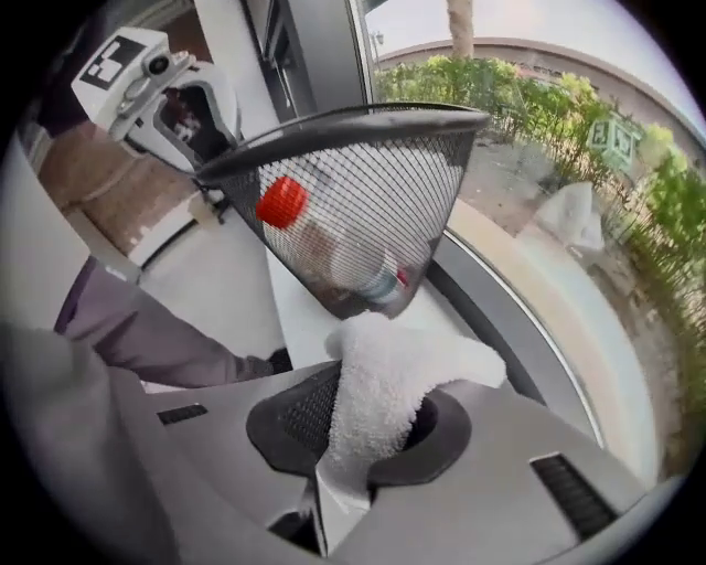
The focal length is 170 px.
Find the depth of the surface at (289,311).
~12.2 inches
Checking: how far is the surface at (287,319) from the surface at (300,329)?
~1.4 inches
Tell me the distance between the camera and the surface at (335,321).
~11.5 inches
